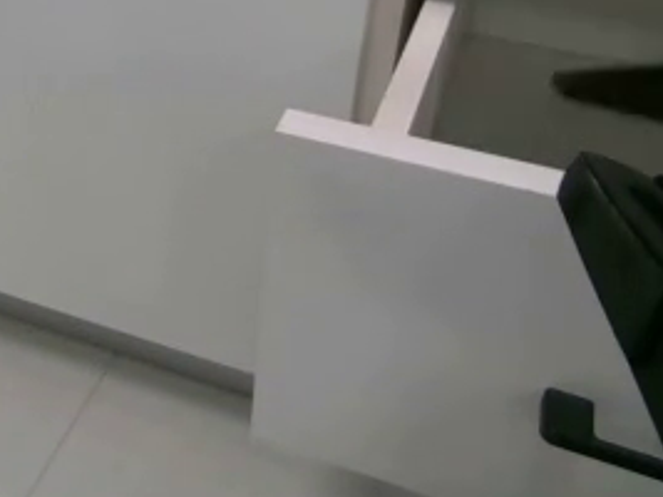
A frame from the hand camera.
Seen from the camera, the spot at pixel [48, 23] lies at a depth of 55cm.
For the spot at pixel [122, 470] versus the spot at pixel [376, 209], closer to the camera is the spot at pixel [376, 209].
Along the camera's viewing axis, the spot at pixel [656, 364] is 11cm out.
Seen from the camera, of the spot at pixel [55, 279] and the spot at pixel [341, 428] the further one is the spot at pixel [55, 279].
